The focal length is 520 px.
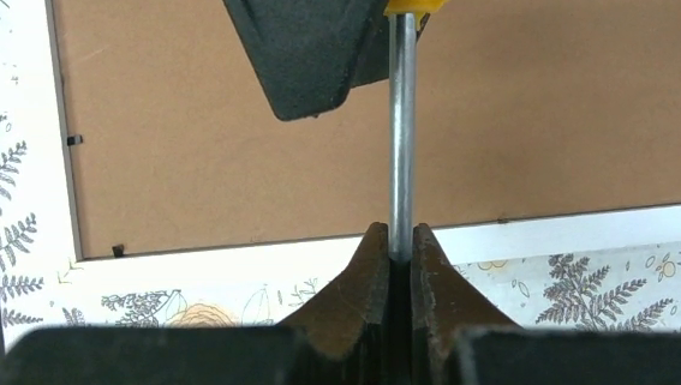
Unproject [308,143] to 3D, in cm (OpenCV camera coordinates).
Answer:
(-1.5, -2.4, 25.5)

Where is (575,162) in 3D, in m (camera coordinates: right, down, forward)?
(0.113, -0.014, 0.238)

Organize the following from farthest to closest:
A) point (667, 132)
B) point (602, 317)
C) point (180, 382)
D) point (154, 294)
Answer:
point (154, 294) → point (602, 317) → point (667, 132) → point (180, 382)

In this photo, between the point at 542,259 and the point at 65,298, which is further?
the point at 65,298

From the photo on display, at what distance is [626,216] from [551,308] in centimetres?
6.5

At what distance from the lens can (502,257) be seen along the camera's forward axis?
0.243m

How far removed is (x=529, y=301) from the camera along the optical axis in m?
0.268

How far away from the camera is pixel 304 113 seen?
0.089m

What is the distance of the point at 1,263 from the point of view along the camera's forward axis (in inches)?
11.89

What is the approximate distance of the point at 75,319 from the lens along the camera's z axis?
300 mm

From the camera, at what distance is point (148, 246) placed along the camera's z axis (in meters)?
0.270

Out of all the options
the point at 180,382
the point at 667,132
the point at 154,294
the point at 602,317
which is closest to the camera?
the point at 180,382

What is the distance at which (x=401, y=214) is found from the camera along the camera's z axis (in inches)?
4.33

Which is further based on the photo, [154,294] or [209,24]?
[154,294]

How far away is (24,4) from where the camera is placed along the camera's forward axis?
0.888 feet

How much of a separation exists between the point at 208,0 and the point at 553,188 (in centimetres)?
19.0

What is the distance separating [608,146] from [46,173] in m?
0.289

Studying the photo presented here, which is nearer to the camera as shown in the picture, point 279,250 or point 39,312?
point 279,250

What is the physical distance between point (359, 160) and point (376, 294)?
16.2 centimetres

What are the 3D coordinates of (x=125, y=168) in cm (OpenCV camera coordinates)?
(-10.4, -1.2, 26.9)

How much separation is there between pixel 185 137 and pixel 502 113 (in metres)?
0.154

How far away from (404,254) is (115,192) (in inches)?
7.89

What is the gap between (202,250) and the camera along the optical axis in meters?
0.266
